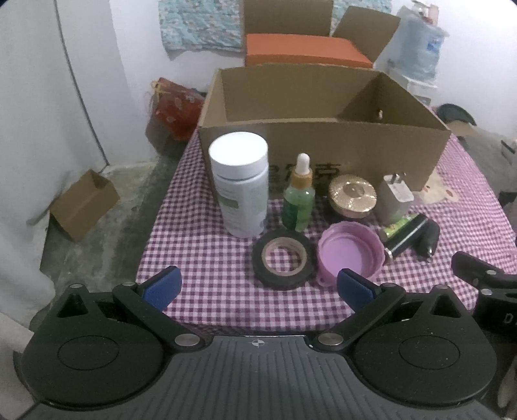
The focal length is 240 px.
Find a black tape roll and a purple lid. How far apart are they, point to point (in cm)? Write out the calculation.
Black tape roll: at (273, 279), depth ≈ 21.3 cm
Purple lid: at (351, 245), depth ≈ 24.3 cm
Difference across the image ≈ 8.8 cm
Depth difference = 24.3 − 21.3 = 3.0 cm
Straight-line distance = √(difference across the image² + depth difference²) = √(8.8² + 3.0²) = 9.3 cm
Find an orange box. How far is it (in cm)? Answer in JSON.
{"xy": [264, 47], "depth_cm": 61.7}
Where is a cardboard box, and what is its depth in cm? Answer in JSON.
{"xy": [97, 196], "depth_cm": 81.3}
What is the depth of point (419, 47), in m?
0.88
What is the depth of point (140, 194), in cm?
93.6
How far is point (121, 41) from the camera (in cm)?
63.6
